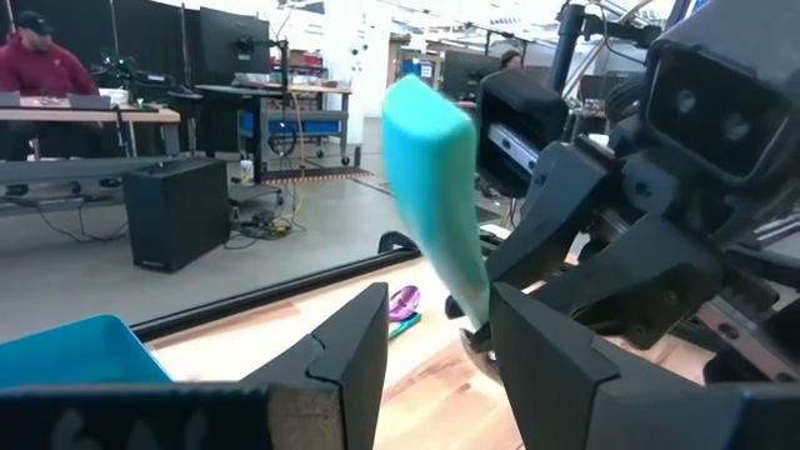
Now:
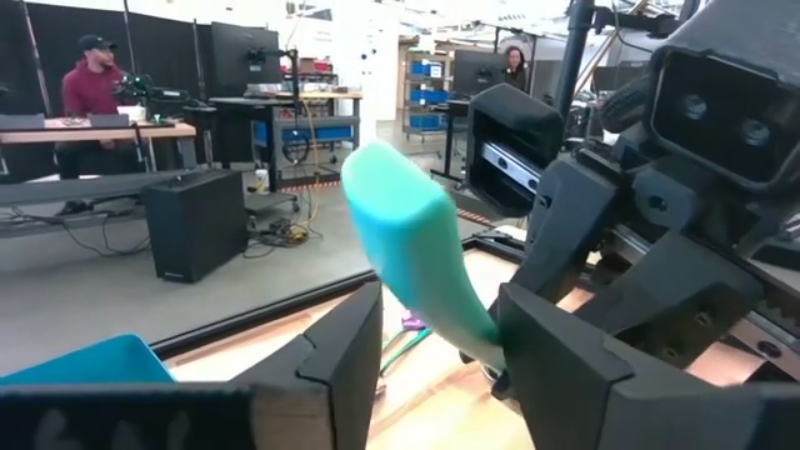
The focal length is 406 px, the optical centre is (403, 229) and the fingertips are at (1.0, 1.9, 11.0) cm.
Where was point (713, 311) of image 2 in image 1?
[679, 290]
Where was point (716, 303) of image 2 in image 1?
[683, 282]
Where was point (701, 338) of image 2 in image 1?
[668, 315]
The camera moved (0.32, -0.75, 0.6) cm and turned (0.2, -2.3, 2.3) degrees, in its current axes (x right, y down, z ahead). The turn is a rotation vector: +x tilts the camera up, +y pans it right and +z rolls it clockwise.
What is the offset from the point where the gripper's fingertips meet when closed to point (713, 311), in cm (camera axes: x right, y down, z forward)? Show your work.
Same point in image 1: (679, 290)
Lens distortion: small
Corrected for the turn = (679, 290) rotated by (-0.2, 2.3, -2.3) degrees = (706, 281)
Shift in y = 281 - 311 = -30 px
Pixels from centre = 281 - 229 = 52 px
Depth = (focal length · move down - pixels from centre · move ahead) / shift = (406 · (-0.75) - 52 · 0.6) / (-30) = (-304.5 - 31.2) / (-30) = -335.7 / (-30) = 11.2 cm
Right of the camera ≈ 8.7 cm
Down from the camera ≈ 2.3 cm
Offset = (right, down, depth) - fingertips = (8.7, 2.3, 11.2) - (1.0, 1.9, 11.0) = (7.7, 0.4, 0.2) cm
Would the fingertips close on that exact spot? no
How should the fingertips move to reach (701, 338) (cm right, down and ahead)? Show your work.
Same point in image 1: (668, 315)
Lens distortion: small
Corrected for the turn = (668, 315) rotated by (-0.2, 2.3, -2.3) degrees = (695, 308)
Shift in y = 308 - 338 = -30 px
Pixels from centre = 308 - 229 = 79 px
Depth = (focal length · move down - pixels from centre · move ahead) / shift = (406 · (-0.75) - 79 · 0.6) / (-30) = (-304.5 - 47.4) / (-30) = -351.9 / (-30) = 11.7 cm
Right of the camera = (x - centre x) · depth / focal length = (701 - 403) · 11.7 / 406 = 8.6 cm
Down from the camera = (y - centre y) · depth / focal length = (338 - 229) · 11.7 / 406 = 3.1 cm
Offset = (right, down, depth) - fingertips = (8.6, 3.1, 11.7) - (1.0, 1.9, 11.0) = (7.6, 1.2, 0.7) cm
Would the fingertips close on that exact spot? no
